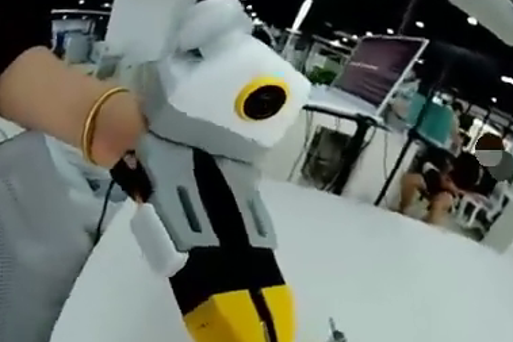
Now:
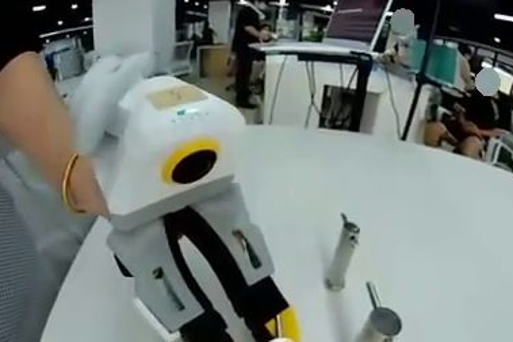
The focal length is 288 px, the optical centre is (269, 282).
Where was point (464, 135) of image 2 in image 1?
[439, 190]
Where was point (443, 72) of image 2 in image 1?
[435, 130]
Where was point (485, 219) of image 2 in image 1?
[453, 300]
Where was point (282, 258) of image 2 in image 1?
hidden
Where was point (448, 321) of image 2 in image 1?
out of view
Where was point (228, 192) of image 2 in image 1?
moved
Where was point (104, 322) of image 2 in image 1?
out of view
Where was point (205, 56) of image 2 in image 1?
hidden
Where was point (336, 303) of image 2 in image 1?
out of view
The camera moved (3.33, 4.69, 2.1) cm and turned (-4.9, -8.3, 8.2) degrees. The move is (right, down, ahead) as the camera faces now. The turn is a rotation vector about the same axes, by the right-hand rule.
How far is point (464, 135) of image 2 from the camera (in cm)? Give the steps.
Match in image 1: (439, 190)
Lens distortion: too large to triangulate
Estimated depth ≈ 156.0 cm
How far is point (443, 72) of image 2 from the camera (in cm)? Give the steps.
Match in image 1: (435, 130)
Lens distortion: too large to triangulate
Estimated depth ≈ 108.2 cm
